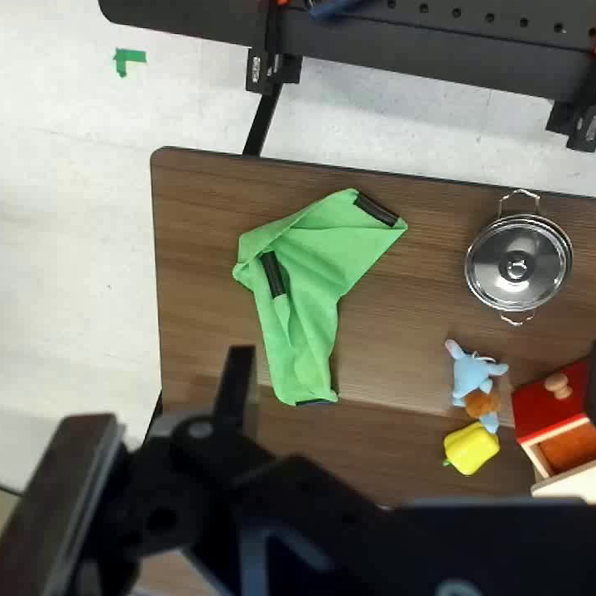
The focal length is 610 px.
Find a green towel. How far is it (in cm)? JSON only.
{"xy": [319, 247], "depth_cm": 66.5}
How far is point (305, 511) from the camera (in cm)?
9.1
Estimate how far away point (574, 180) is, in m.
1.24
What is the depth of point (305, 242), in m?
0.66
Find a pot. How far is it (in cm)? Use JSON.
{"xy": [518, 255], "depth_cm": 59.1}
